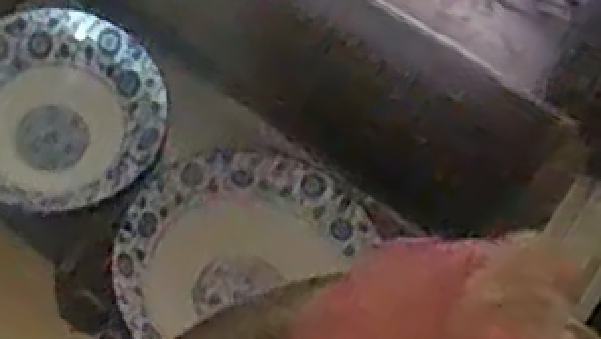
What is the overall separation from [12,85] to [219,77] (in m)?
0.187

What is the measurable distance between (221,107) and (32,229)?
7.55 inches

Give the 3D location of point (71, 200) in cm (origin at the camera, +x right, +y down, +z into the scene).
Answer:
(-19.1, 2.5, 91.4)

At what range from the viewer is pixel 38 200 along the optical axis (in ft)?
2.970

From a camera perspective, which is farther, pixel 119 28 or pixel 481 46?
pixel 119 28

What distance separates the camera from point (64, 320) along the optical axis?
89.5 centimetres

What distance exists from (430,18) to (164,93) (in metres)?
0.248

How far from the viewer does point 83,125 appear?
3.240 ft

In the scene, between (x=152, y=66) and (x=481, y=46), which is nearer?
(x=481, y=46)

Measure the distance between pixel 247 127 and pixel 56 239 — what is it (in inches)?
7.43

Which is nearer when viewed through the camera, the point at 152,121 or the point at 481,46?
the point at 481,46

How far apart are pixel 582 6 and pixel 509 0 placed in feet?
0.175

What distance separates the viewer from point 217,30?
0.934 metres

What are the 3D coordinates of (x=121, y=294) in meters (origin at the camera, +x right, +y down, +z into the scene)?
(-0.143, 0.100, 0.874)

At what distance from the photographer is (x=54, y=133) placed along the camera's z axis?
98.5 cm

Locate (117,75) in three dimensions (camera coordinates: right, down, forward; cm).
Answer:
(-16.4, -8.4, 98.5)

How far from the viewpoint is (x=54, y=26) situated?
97.2 centimetres

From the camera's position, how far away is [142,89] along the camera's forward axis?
3.198 ft

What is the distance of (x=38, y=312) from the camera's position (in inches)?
35.23

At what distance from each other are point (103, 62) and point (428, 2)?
0.307 m

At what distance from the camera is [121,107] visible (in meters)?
0.984
